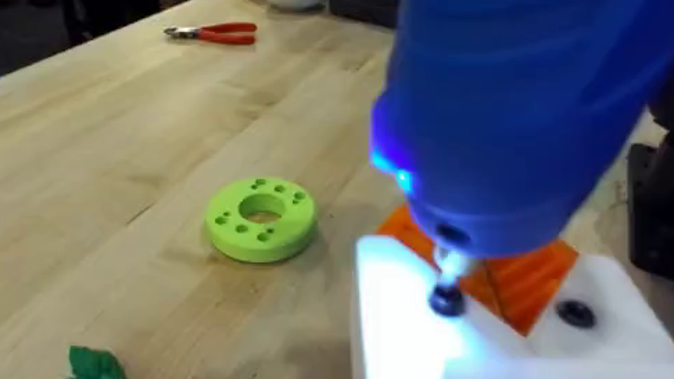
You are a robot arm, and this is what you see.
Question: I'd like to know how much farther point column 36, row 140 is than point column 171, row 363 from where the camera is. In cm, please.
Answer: approximately 18.4 centimeters

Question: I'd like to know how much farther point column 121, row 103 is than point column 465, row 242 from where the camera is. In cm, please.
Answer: approximately 45.4 centimeters

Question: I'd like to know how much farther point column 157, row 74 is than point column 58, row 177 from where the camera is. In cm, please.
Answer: approximately 17.7 centimeters

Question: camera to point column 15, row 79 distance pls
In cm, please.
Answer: approximately 60.3 centimeters

